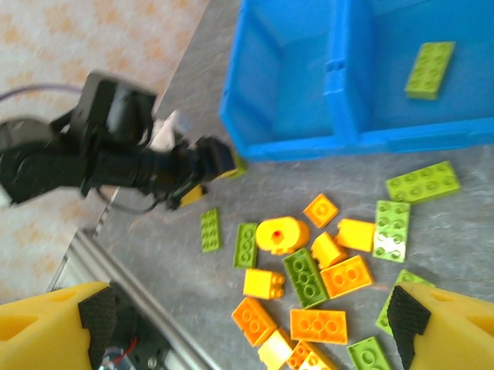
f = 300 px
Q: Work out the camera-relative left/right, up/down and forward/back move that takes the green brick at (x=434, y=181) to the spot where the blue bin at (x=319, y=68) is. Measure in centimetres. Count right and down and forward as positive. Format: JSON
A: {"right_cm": -8.7, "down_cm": -17.2, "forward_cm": 14.5}
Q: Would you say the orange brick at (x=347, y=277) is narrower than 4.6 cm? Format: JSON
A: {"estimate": true}
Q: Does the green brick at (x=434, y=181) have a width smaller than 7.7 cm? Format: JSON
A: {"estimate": true}
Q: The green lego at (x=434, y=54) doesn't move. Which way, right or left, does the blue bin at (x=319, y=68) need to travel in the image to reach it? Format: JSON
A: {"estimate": "right"}
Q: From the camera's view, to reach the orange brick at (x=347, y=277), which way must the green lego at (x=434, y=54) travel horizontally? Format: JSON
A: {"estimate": "left"}
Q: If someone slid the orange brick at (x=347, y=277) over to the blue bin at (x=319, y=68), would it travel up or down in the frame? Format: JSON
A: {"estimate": "up"}
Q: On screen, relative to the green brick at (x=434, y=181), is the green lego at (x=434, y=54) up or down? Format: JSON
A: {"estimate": "up"}
